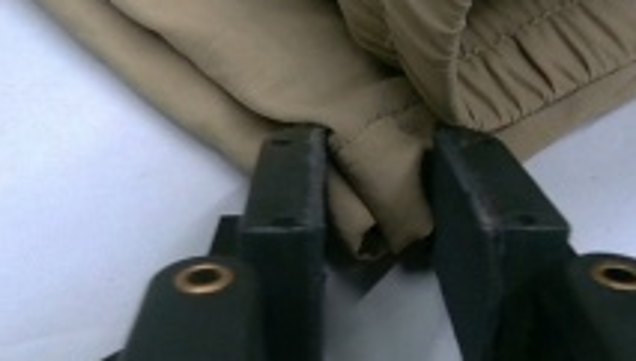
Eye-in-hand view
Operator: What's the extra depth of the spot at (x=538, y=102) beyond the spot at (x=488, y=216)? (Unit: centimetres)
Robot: 5.5
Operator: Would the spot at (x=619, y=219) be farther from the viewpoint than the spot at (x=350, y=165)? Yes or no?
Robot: Yes.
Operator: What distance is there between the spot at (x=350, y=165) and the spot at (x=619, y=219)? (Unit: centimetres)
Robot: 7.8
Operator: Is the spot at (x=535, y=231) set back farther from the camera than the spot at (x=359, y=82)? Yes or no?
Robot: No.
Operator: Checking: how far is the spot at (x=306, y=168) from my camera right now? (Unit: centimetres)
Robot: 9.7
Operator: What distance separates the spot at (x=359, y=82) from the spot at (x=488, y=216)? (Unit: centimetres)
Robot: 4.7
